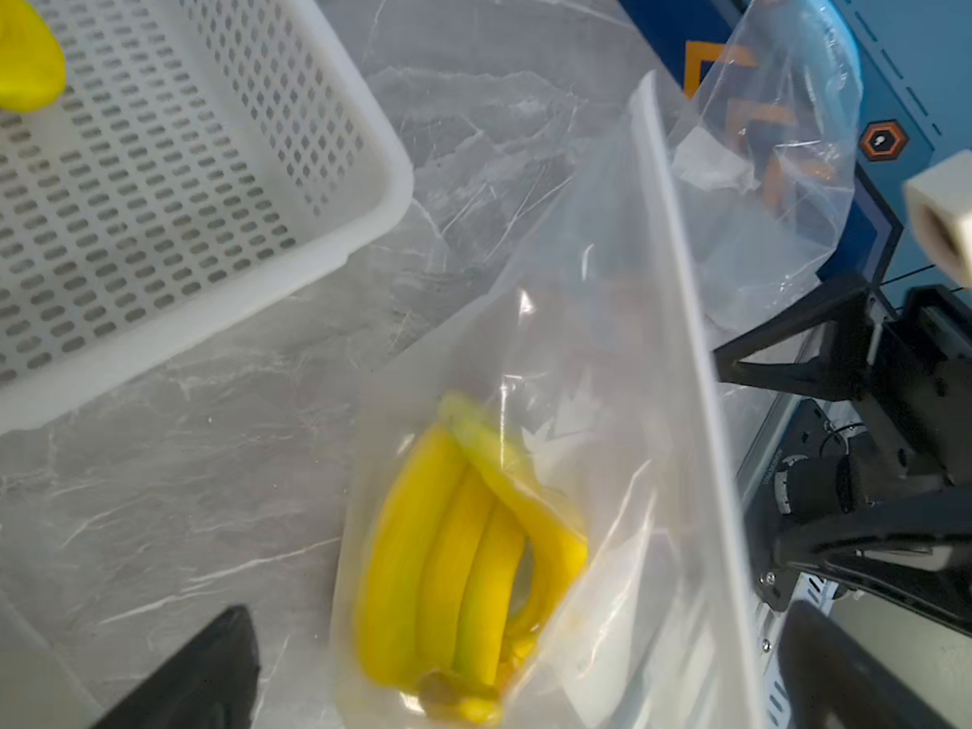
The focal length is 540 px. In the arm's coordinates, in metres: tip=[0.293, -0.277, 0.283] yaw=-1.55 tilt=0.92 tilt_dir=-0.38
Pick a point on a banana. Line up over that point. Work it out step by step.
Banana: pixel (14, 80)
Where the gripper would land: (315, 568)
Offset right in the picture ≈ -0.178 m
Offset up in the picture ≈ 0.218 m
Picture right, in the arm's axes = (cos(yaw), sin(yaw)) = (cos(-1.55), sin(-1.55)) = (0.021, -1.000)
Picture up, in the arm's axes = (-sin(yaw), cos(yaw)) = (1.000, 0.021)
Move = offset right × picture right + offset up × picture up = -0.178 × (0.021, -1.000) + 0.218 × (1.000, 0.021) = (0.214, 0.183) m
Target = tip + move = (0.293, -0.277) + (0.214, 0.183) = (0.507, -0.094) m
Length of the move = √(0.214² + 0.183²) = 0.282 m
Lined up already (within 0.02 m)? 0.282 ≥ 0.02, so no
